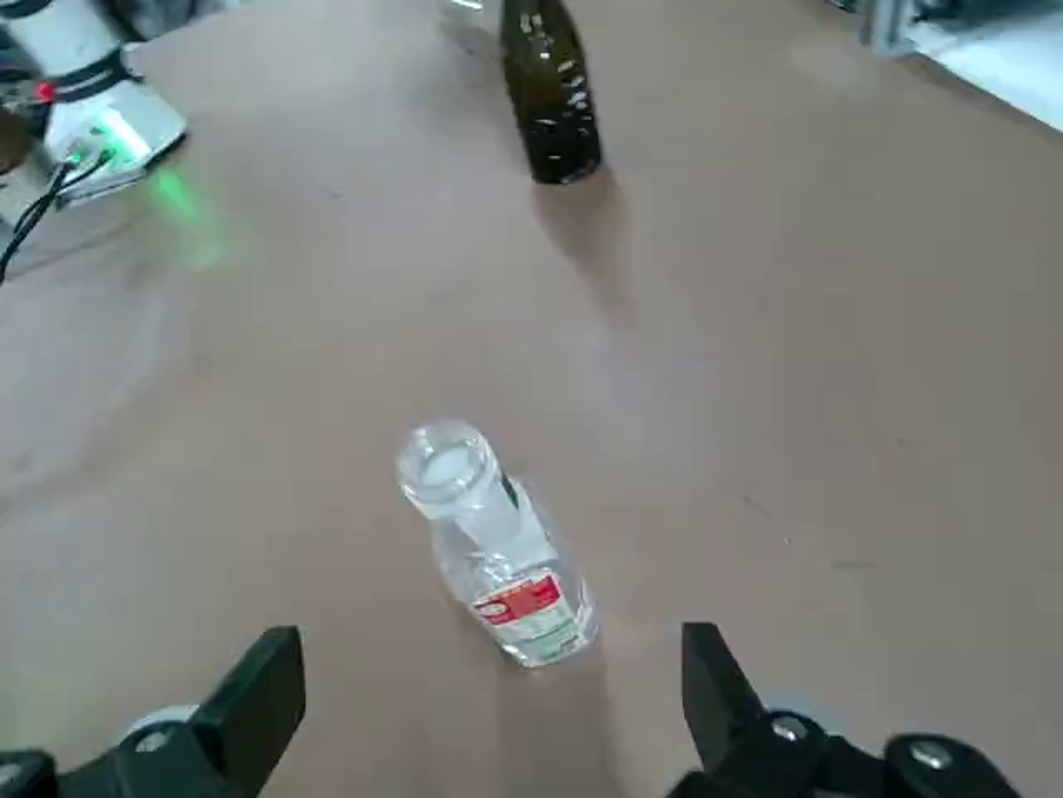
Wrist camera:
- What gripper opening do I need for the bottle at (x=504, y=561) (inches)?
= 2.2
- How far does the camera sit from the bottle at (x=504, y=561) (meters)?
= 0.293
